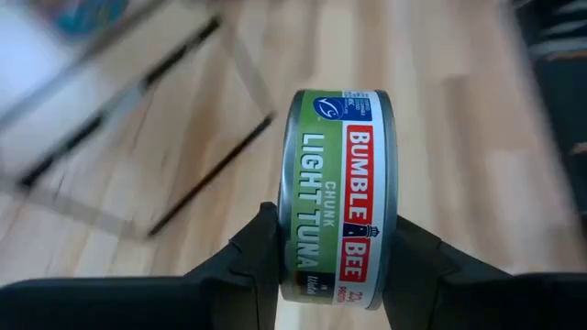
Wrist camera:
the tin can located at (337, 206) width across: 3 cm
longest side of the tin can located at (337, 206): 7 cm
camera range to the tin can located at (337, 206): 8 cm
